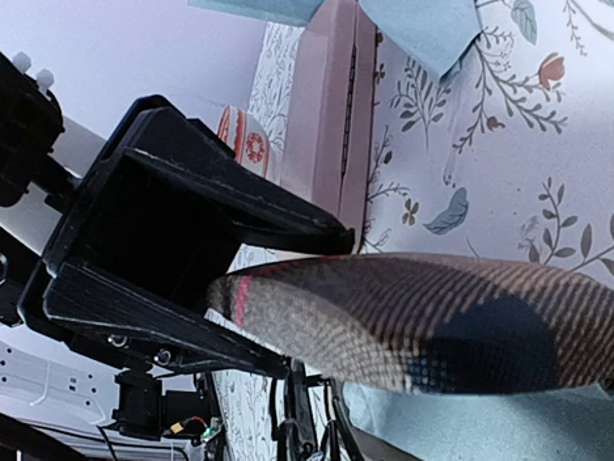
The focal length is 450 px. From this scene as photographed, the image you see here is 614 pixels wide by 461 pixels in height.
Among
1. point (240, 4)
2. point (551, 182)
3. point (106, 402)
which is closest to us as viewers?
point (551, 182)

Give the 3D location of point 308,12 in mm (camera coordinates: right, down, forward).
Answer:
(0, -145, 274)

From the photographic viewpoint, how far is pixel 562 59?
0.378 ft

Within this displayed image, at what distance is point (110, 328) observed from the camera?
0.386ft

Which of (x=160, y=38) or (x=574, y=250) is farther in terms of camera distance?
(x=160, y=38)

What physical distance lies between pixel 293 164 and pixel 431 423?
0.535 ft

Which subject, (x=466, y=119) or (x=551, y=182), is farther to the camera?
(x=466, y=119)

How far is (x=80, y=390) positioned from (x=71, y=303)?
0.424m

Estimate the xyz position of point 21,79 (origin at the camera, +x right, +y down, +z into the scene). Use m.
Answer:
(-0.081, -0.044, 0.105)

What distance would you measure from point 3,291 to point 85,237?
13.9cm

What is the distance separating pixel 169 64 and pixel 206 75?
2.47 inches

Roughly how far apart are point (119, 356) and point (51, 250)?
0.179 ft

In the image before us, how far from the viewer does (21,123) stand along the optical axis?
10.9 centimetres

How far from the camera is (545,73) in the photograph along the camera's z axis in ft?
0.401

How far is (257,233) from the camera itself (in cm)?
15.5

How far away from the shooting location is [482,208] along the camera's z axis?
0.146 m

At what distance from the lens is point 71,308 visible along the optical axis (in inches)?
4.81

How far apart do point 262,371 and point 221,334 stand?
1.4 cm

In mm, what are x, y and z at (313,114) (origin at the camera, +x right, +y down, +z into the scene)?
(3, -63, 238)

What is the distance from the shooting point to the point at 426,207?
178 millimetres

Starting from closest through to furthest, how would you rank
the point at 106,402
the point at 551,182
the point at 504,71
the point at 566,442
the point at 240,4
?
the point at 566,442 → the point at 551,182 → the point at 504,71 → the point at 240,4 → the point at 106,402

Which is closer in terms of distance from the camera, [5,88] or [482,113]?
[5,88]

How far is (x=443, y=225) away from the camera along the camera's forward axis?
166mm
